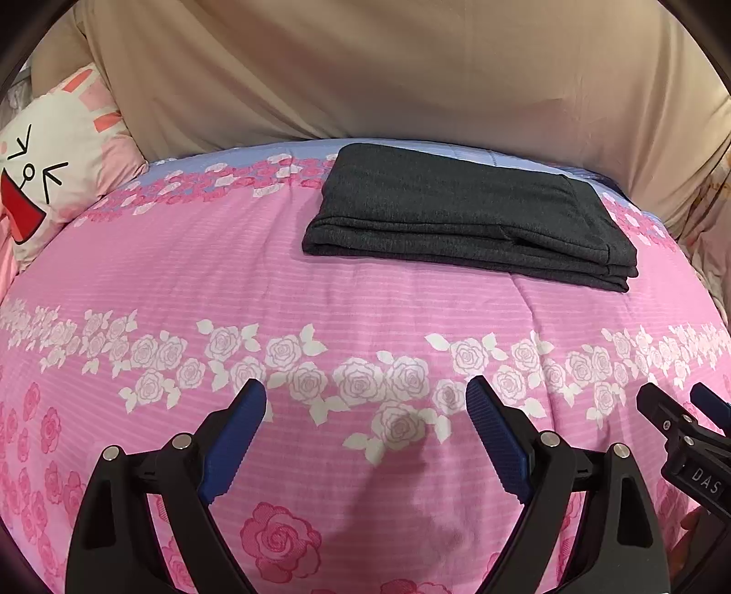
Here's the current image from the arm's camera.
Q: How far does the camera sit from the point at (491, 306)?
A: 17.9 centimeters
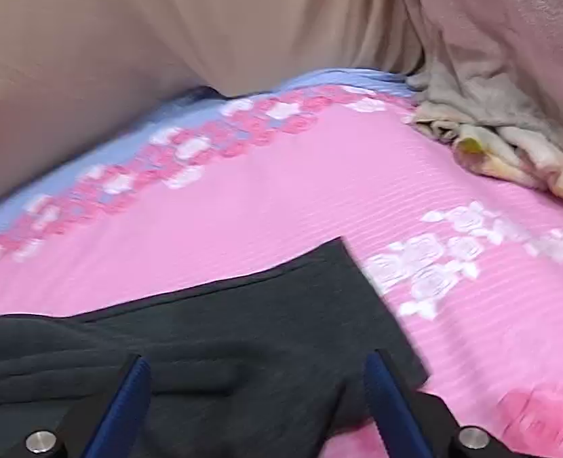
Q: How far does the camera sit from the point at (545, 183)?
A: 29.9 centimeters
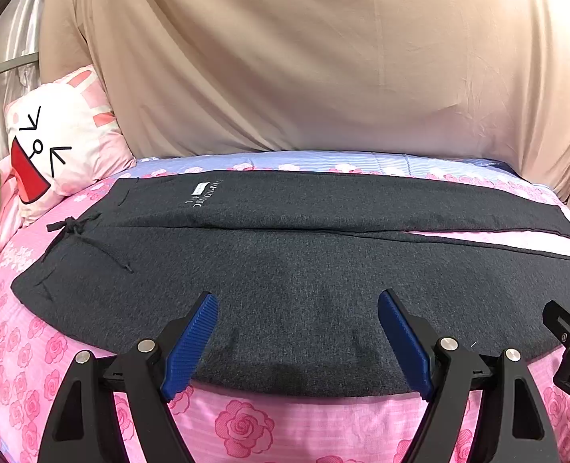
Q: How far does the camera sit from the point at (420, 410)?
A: 10.7 centimeters
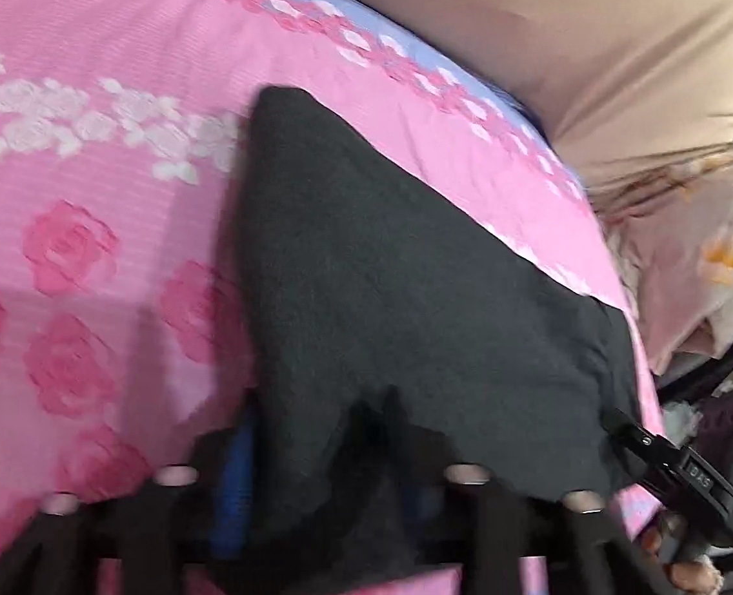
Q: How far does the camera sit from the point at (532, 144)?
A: 58.9 centimeters
